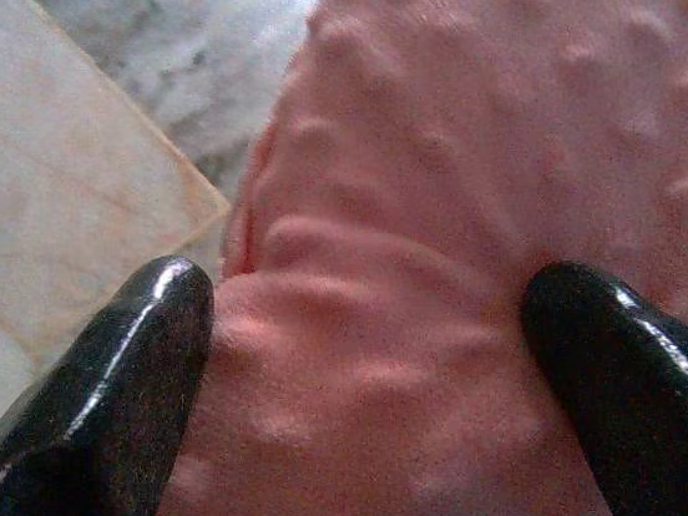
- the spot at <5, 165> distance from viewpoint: 0.487 m
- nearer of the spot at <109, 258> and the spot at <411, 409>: the spot at <411, 409>
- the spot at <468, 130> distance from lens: 0.101 m
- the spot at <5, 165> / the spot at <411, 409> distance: 0.539 m
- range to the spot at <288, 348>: 0.089 m
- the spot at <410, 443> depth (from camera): 0.082 m
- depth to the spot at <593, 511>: 0.086 m
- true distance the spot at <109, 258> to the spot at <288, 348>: 0.438 m
